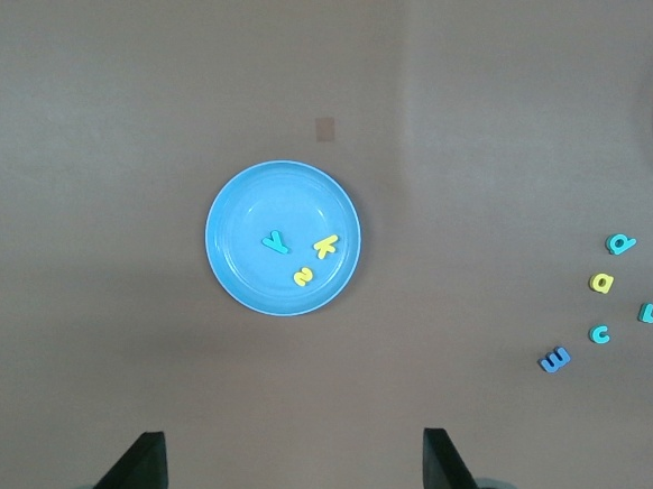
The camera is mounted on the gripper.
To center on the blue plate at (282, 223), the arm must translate left.
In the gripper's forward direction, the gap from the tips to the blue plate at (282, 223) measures 41.2 centimeters.
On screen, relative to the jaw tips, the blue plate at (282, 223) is higher.
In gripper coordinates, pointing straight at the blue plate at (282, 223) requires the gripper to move up.
